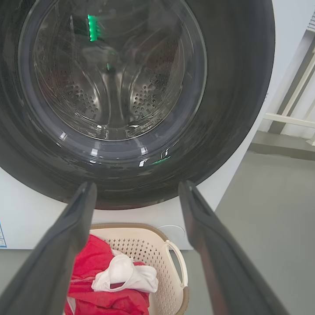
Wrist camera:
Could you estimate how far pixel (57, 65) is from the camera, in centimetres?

34.9 centimetres

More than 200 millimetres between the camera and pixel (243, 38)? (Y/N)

Y

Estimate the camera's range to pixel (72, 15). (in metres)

0.311 metres

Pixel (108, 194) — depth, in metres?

0.423 metres

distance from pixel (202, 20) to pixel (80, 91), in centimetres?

23.2 centimetres

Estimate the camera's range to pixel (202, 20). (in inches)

12.7 inches

